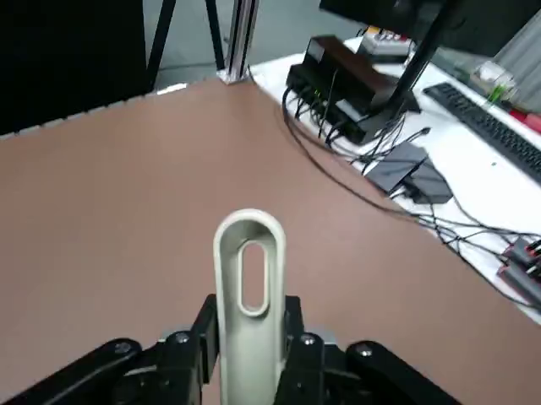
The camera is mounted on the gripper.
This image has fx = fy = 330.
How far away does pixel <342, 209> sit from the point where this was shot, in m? About 0.637 m.
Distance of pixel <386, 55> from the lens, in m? About 1.065 m.
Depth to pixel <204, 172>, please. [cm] About 61.0 cm.
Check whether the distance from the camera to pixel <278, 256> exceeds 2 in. Yes.
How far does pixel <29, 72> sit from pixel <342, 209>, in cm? About 67.7 cm.
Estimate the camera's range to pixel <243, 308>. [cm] About 14.8 cm.
